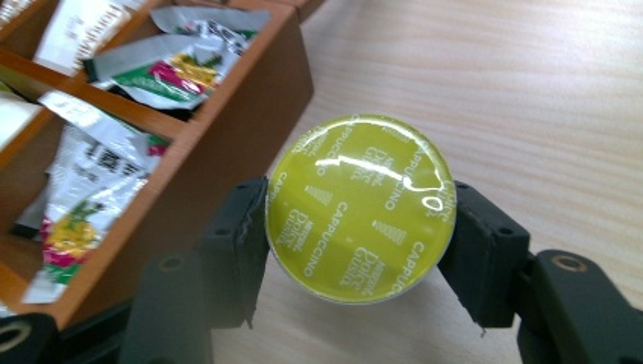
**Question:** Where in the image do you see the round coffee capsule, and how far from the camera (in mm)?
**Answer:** x=361, y=208, 79 millimetres

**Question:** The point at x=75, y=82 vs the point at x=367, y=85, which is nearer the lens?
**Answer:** It's the point at x=75, y=82.

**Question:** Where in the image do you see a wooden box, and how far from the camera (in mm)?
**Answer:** x=250, y=114, 130 millimetres

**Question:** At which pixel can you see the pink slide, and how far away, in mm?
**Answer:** I can't find the pink slide in this picture.

